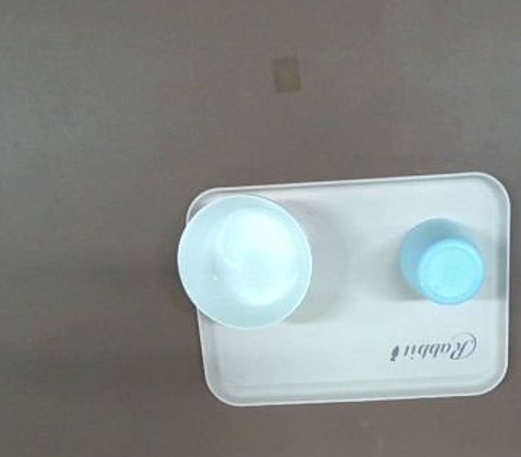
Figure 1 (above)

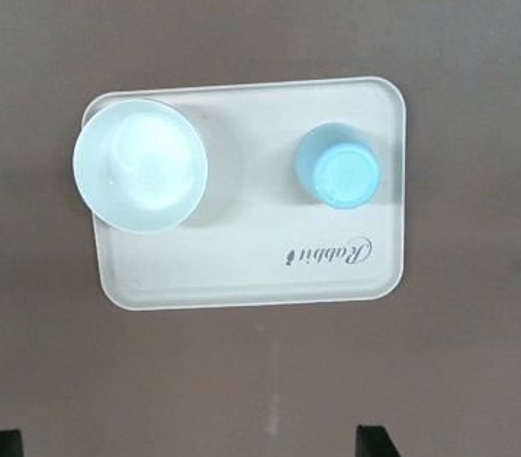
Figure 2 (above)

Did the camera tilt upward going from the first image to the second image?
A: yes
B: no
B
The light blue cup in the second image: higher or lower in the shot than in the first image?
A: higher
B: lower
A
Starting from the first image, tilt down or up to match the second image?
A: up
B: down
B
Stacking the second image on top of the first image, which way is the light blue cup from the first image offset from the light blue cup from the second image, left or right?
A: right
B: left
A
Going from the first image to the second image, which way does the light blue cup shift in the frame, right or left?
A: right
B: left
B
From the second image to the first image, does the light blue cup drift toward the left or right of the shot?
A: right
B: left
A
